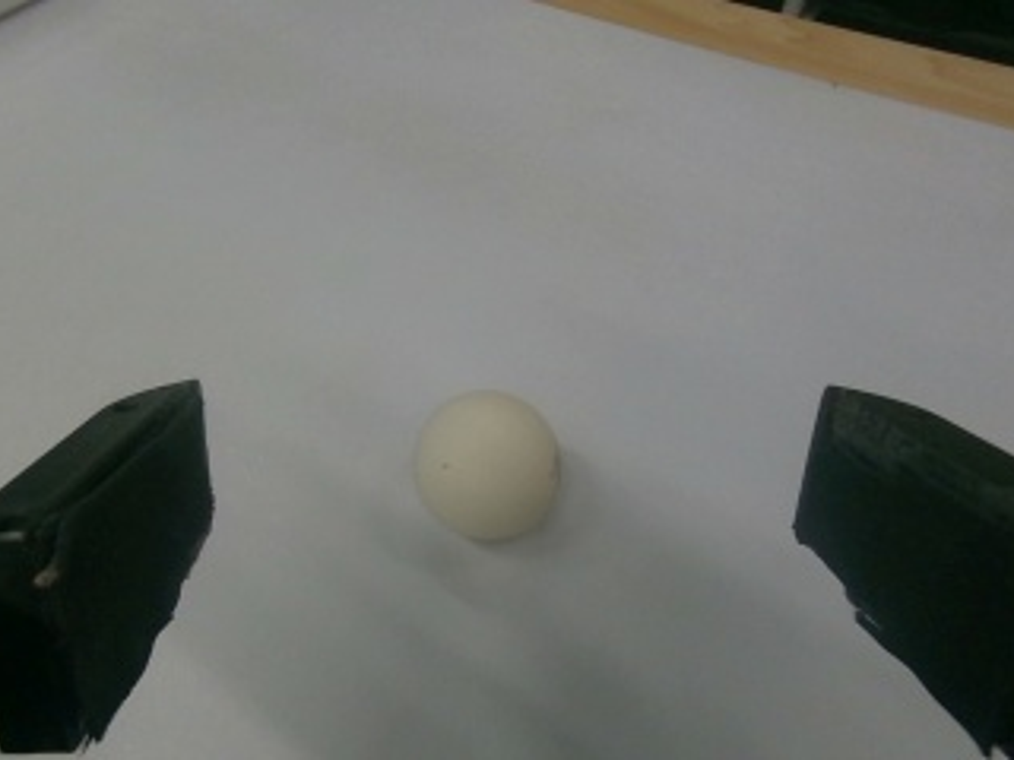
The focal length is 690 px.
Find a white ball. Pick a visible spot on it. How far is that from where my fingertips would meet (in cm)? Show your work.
Where the fingertips would meet: pixel (487, 419), depth ≈ 11.2 cm
White ball: pixel (486, 454), depth ≈ 17.5 cm
Forward = object depth - fingertip depth = 17.5 - 11.2 = 6.3 cm
Right of the fingertips ≈ 0.5 cm
Down from the fingertips ≈ 1.3 cm
Total distance = √(forward² + right² + down²) = √(6.3² + 0.5² + 1.3²) = 6.5 cm
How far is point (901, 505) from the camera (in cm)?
7.3
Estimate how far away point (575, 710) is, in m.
0.172
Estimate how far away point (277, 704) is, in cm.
17.5
